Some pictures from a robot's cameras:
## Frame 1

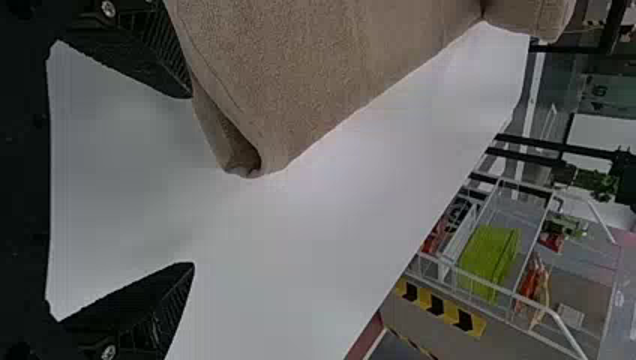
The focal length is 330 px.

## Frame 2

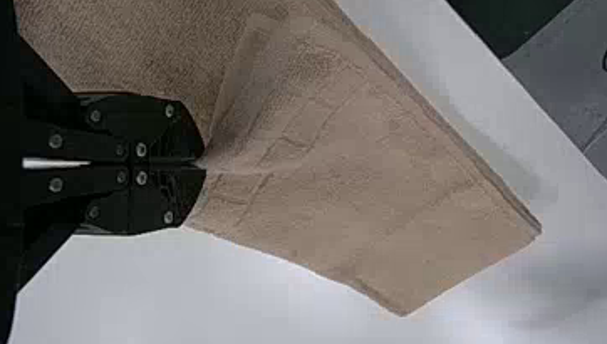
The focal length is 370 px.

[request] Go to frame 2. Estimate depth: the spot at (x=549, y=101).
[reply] The depth is 120 centimeters.
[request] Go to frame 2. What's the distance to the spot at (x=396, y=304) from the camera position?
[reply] About 39 centimeters from the camera.
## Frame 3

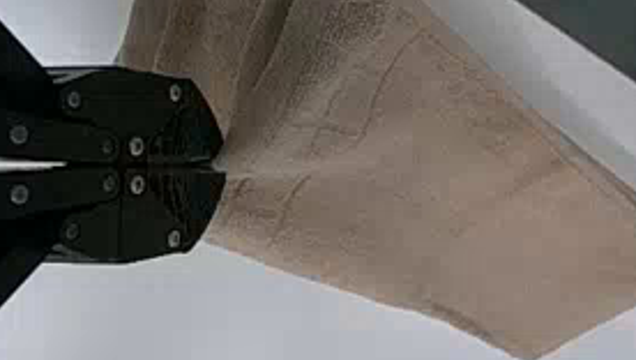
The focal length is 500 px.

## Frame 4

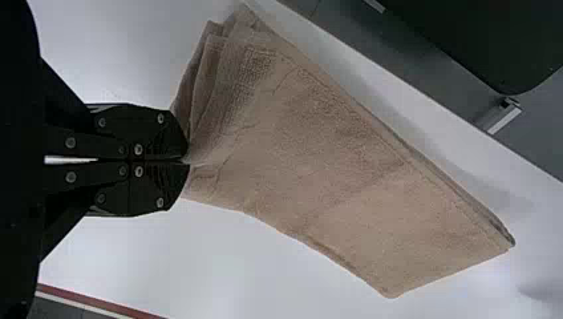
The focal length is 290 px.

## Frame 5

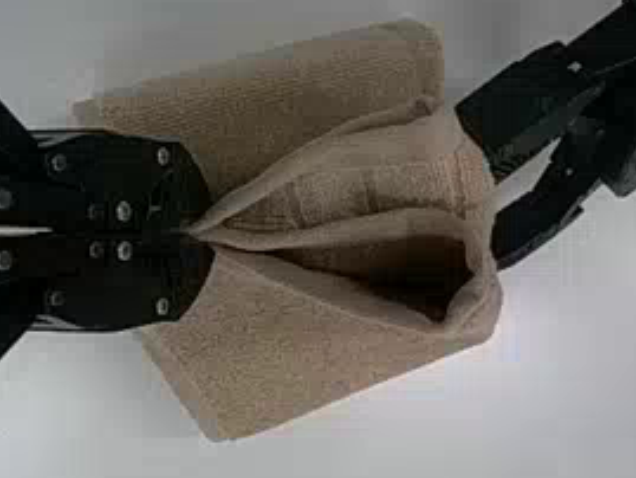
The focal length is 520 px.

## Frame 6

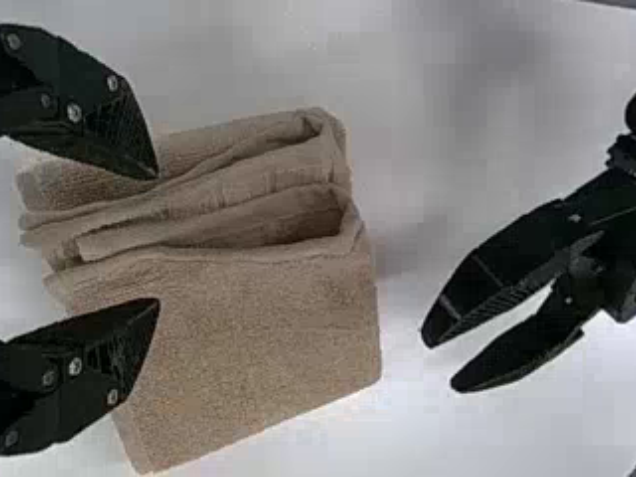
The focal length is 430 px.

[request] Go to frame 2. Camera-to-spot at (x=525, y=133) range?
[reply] I'd say 29 centimeters.
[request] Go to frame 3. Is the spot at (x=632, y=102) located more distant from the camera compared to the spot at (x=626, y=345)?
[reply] no
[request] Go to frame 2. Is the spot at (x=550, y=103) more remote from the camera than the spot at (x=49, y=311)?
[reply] yes
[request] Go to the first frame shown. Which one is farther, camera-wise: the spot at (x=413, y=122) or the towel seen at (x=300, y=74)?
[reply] The spot at (x=413, y=122), it's more distant.
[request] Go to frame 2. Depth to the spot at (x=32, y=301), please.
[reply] I'd say 40 centimeters.
